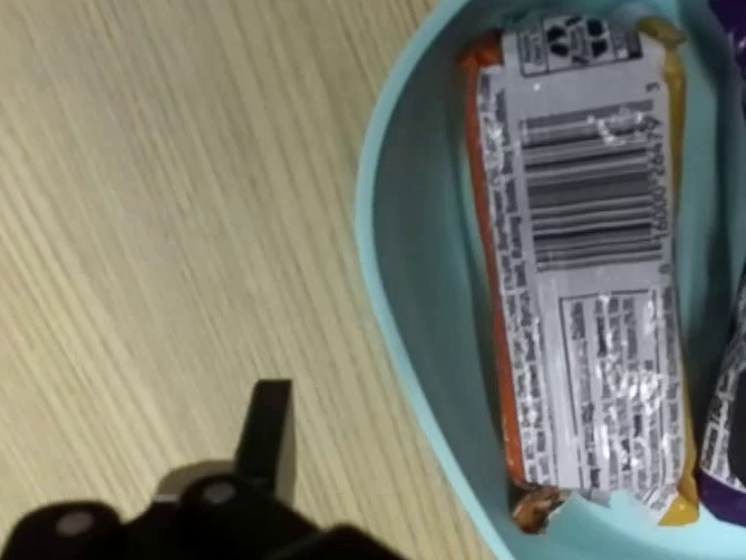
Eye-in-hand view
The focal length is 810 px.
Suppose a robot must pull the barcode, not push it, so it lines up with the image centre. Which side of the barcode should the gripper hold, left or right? Left.
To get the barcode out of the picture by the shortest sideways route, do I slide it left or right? Right.
